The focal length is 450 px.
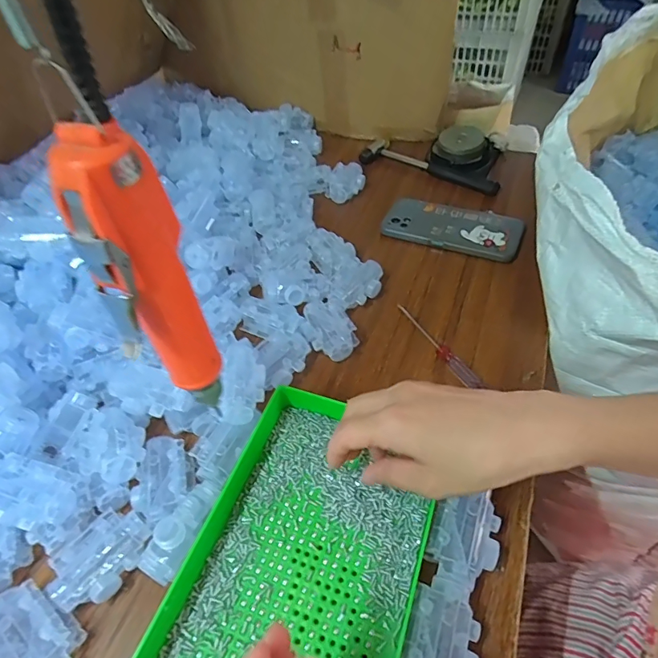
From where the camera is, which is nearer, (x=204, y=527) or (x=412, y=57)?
(x=204, y=527)

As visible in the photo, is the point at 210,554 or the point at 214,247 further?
the point at 214,247

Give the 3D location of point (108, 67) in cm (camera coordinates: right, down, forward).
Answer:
(-32.8, -39.0, 66.9)

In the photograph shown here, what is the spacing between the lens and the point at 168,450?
367 millimetres

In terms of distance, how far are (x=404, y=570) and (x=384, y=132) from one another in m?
0.631

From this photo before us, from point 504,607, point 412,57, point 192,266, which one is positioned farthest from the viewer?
point 412,57

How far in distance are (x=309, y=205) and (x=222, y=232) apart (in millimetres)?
119

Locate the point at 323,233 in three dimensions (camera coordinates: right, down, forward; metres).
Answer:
(-0.006, -0.115, 0.537)

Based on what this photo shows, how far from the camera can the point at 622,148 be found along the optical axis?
0.564 metres

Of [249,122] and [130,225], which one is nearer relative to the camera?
[130,225]

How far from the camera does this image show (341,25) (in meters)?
0.611

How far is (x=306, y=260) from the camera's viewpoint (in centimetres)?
51.6

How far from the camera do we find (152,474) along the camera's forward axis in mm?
356

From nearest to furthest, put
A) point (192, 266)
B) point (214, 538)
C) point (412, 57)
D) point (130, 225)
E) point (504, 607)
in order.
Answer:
point (130, 225) < point (504, 607) < point (214, 538) < point (192, 266) < point (412, 57)

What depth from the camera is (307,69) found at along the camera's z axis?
0.685m

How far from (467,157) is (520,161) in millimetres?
77

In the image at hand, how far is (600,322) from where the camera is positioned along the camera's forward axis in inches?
15.22

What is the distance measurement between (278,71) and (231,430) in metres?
0.596

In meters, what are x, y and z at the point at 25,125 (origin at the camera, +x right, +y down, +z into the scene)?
(-0.400, -0.268, 0.591)

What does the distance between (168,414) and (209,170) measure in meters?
0.330

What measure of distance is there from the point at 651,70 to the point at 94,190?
72.0 cm

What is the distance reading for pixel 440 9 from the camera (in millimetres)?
574

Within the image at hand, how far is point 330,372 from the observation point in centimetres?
43.8
